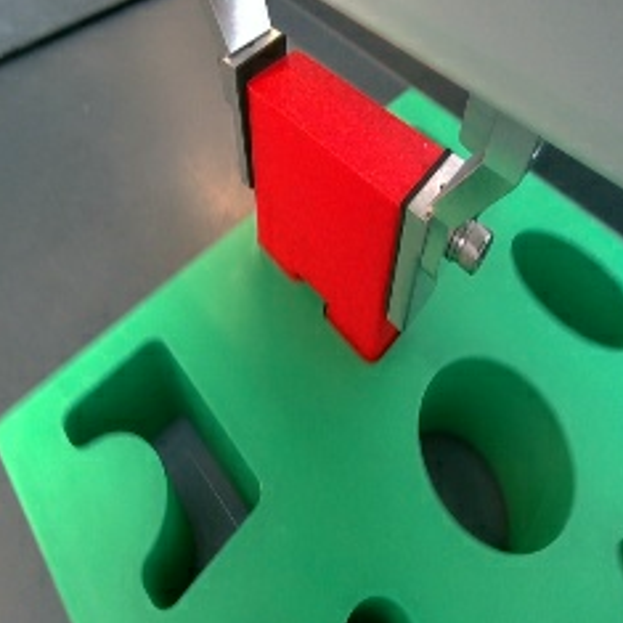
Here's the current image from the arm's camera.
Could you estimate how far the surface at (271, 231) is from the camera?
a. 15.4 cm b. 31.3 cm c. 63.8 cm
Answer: a.
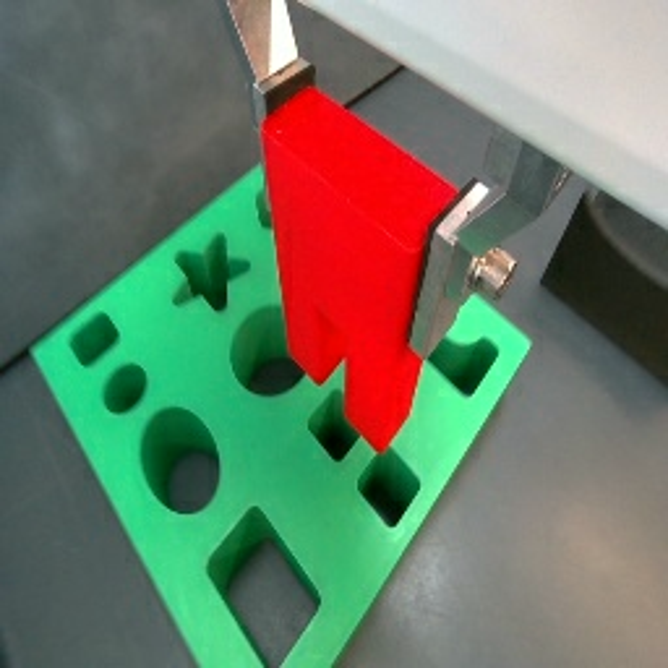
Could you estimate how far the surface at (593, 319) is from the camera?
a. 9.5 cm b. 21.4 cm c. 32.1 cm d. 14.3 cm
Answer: c.
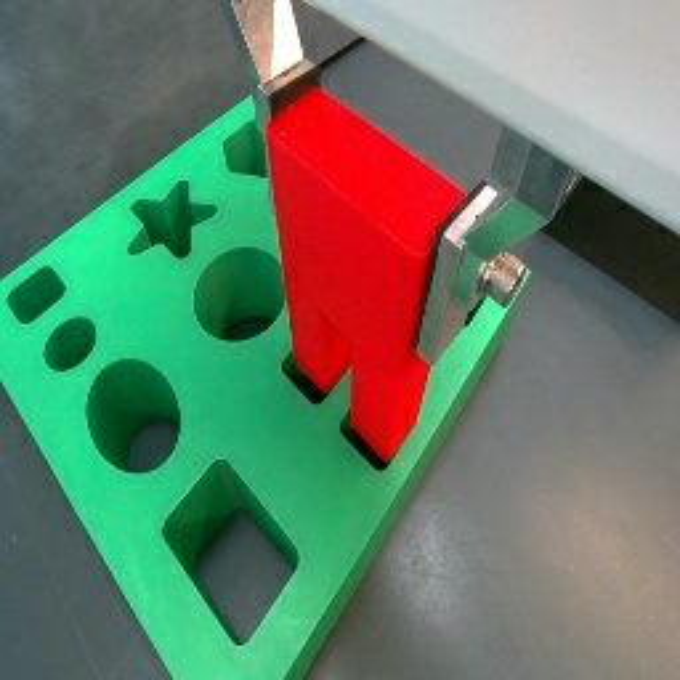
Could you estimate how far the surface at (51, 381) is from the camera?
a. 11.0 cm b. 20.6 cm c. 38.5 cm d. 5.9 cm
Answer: b.
